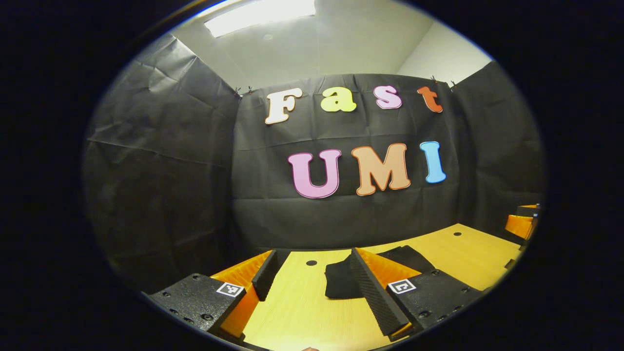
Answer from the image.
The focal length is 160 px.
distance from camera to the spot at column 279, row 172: 89.9 centimeters
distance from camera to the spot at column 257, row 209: 87.7 centimeters
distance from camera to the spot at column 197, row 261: 42.4 centimeters
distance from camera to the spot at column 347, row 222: 78.6 centimeters
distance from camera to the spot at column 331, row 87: 89.4 centimeters
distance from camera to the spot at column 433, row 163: 69.2 centimeters
